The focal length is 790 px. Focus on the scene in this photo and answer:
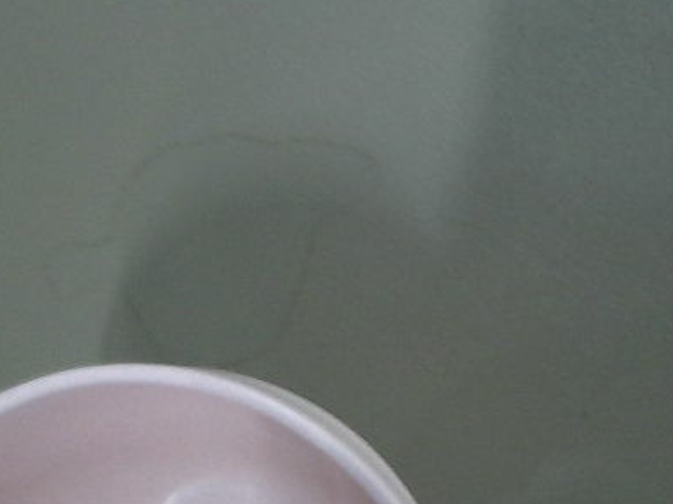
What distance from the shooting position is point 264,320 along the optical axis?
8.38 inches

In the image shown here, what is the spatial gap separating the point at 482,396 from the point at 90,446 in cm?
9.4

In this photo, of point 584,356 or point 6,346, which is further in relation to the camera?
point 6,346

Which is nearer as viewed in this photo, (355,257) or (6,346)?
(355,257)

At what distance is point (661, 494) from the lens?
0.191m

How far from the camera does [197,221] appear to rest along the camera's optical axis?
0.706 feet

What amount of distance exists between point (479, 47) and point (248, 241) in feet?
0.257

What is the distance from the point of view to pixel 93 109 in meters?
0.220

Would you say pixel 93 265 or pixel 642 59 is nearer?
pixel 642 59

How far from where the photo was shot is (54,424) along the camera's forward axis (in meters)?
0.175

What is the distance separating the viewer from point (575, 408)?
0.195 meters

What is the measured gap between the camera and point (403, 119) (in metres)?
0.203

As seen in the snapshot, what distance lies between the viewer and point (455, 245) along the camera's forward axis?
0.201 metres

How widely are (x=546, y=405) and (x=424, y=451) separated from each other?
0.110ft

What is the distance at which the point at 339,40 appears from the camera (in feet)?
0.674

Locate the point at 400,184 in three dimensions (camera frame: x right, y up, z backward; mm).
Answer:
(16, 17, -203)

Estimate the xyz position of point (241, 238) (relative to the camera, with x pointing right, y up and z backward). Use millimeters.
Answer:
(-25, 4, -213)

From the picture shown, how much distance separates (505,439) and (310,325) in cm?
5.8

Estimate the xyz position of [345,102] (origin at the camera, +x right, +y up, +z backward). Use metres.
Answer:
(0.002, 0.039, -0.206)

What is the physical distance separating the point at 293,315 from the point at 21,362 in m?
0.079

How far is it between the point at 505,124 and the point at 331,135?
45mm
